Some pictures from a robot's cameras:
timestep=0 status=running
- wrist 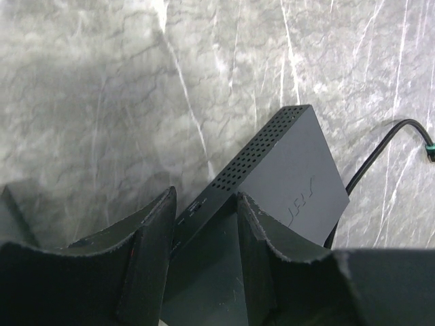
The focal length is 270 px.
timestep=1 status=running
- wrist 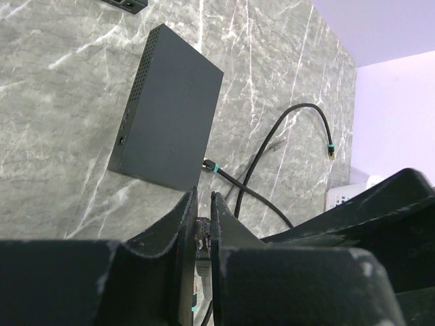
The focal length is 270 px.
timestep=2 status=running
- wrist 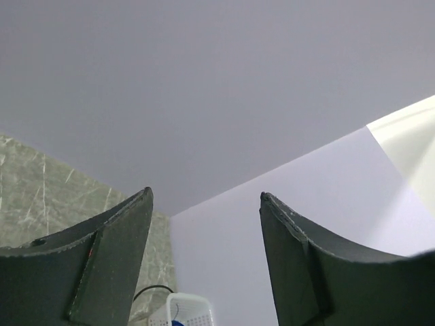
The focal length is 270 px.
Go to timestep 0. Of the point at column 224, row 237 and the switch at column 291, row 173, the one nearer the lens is the point at column 224, row 237.
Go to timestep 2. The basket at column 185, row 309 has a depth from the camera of 34.4 in.
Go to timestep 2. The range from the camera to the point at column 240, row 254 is 38.3 in.
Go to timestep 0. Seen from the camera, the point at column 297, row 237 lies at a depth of 3.3 in.
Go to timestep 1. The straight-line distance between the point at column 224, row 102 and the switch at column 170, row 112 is 4.7 in.
